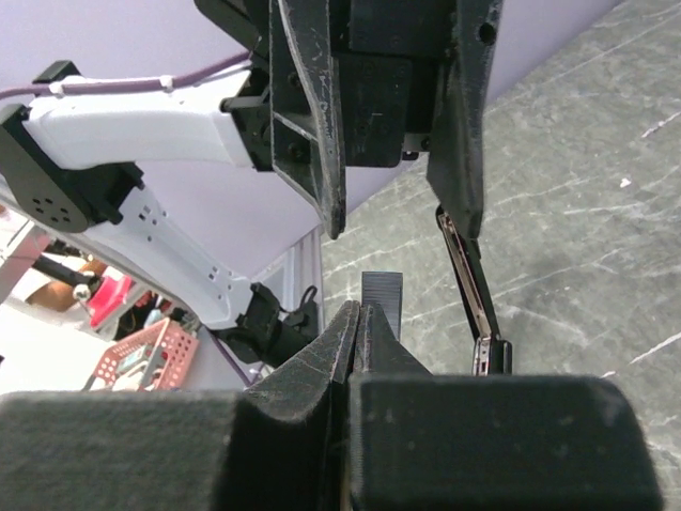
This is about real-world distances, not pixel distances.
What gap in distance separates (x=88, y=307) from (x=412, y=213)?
125.7 cm

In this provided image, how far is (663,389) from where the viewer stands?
1.110ft

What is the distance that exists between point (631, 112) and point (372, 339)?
1.856 ft

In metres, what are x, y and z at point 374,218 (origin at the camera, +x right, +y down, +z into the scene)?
(0.060, -0.063, 0.790)

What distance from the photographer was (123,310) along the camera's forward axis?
1496 millimetres

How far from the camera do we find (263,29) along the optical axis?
0.27 m

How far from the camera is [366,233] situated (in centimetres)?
78.0

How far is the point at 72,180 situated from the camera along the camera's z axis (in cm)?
42.0

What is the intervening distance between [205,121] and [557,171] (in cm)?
42.1

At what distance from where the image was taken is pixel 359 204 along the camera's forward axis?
0.87m

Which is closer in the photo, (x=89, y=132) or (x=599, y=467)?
(x=599, y=467)

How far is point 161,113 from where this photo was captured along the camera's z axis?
1.131 feet

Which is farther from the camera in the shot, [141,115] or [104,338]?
[104,338]

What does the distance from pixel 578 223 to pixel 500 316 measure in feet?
0.44

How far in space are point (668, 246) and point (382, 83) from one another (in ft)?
1.15

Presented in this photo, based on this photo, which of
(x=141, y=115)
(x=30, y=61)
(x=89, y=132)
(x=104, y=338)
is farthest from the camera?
(x=104, y=338)

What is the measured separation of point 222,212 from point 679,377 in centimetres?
74.2

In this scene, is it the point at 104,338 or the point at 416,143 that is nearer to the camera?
the point at 416,143

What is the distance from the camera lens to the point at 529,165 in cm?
59.1

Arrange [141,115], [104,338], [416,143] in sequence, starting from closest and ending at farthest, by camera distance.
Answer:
[416,143] → [141,115] → [104,338]

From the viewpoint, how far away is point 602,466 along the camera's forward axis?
0.094ft

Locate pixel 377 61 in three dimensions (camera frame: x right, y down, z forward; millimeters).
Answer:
(16, -83, 198)

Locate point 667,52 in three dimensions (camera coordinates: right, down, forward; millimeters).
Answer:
(404, -251, 533)
